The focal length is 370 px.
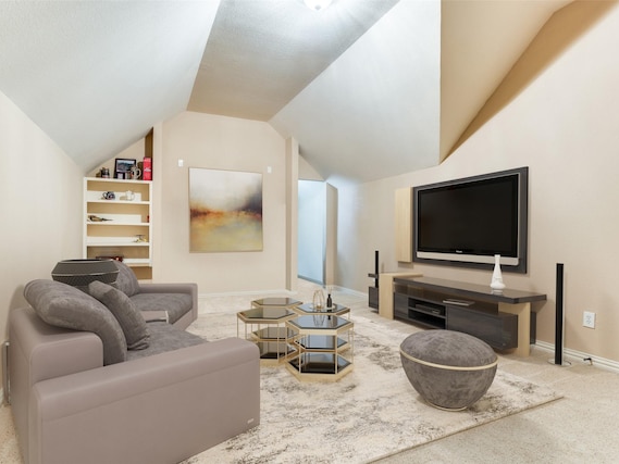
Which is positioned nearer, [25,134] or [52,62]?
[52,62]

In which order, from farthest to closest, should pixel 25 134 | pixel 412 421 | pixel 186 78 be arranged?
pixel 186 78 > pixel 25 134 > pixel 412 421

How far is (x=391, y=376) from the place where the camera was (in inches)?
108

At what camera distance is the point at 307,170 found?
718 centimetres

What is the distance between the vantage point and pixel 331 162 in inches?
257

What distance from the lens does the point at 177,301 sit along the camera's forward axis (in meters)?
3.72

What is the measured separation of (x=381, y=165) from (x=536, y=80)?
2378 millimetres

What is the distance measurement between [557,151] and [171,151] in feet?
17.4

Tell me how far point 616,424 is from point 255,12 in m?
4.03

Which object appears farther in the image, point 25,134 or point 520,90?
point 520,90

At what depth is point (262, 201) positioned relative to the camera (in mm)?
6660

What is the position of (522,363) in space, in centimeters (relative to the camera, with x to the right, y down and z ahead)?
(178, 110, 309)

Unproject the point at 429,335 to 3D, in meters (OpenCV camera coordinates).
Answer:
(0.75, 0.65, 2.33)

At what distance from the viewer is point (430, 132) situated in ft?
14.0

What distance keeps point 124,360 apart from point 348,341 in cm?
195

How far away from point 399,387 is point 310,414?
0.72 metres

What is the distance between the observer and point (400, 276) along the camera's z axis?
4.79 metres

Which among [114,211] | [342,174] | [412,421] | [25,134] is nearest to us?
[412,421]

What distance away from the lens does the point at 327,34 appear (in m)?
3.80

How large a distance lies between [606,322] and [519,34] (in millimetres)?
2641

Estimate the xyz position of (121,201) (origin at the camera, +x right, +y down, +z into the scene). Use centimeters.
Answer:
(-267, -43, 527)

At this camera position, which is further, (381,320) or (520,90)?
(381,320)

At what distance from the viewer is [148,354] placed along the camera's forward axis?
79.4 inches
